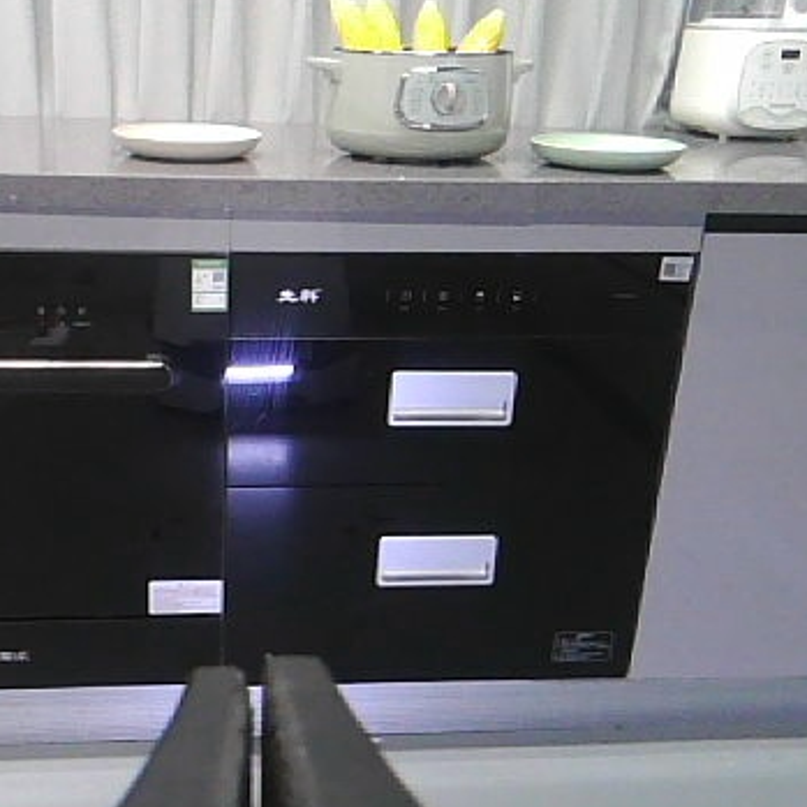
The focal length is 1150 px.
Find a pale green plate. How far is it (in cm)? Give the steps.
Pixel: (611, 151)
Edge pixels: (532, 149), (680, 155)
Span in pixels = sqrt((680 - 532)^2 + (155 - 149)^2) = 148 px
Physical span: about 17.7 cm
Distance = focal length * physical span / span in pixels = 1150 * 17.7 / 148 = 137.5 cm
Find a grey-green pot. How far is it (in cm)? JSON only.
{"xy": [415, 107], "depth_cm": 141.4}
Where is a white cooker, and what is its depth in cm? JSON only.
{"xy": [750, 75], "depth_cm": 176.0}
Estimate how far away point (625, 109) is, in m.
1.977
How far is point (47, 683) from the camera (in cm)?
158.6
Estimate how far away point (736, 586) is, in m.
1.620
